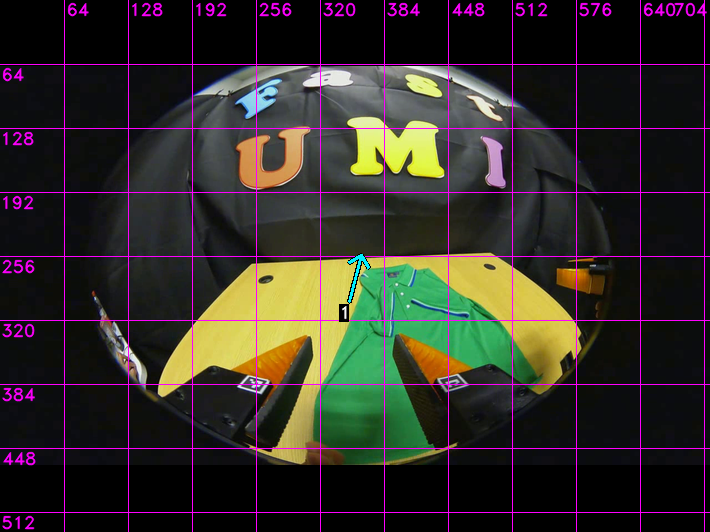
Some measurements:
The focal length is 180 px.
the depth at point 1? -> around 66.1 cm
